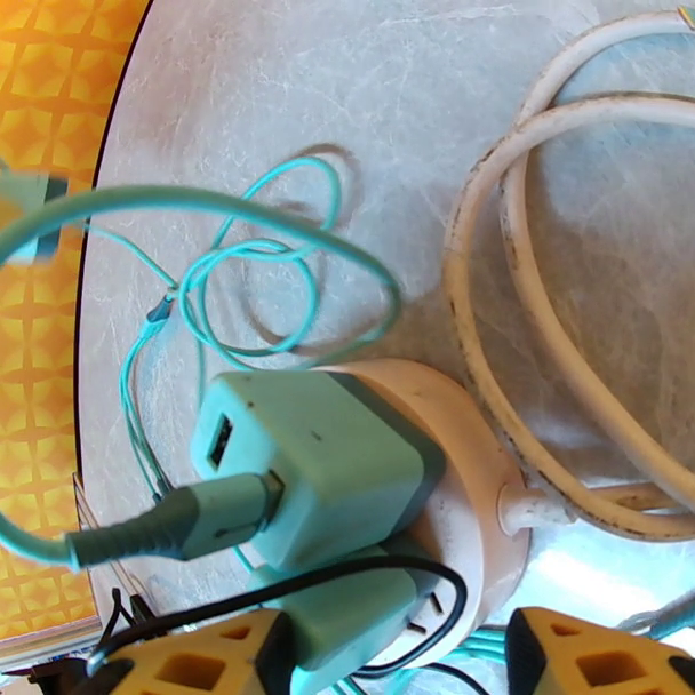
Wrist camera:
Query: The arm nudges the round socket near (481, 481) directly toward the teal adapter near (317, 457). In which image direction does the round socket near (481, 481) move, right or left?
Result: Left
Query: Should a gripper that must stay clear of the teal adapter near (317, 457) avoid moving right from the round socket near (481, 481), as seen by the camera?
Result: No
